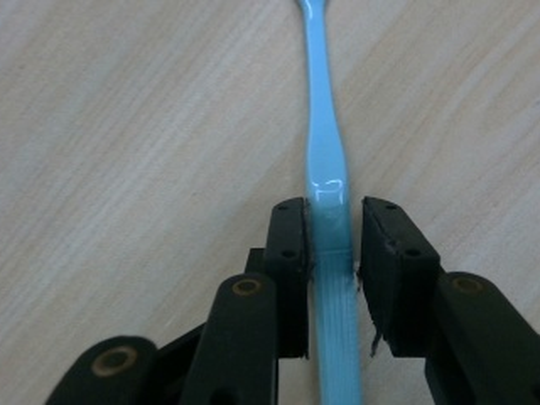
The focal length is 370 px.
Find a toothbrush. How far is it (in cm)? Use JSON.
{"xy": [326, 171], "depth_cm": 10.9}
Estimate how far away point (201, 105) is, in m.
0.108
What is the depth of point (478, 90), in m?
0.111
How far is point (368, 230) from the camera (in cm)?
8.9
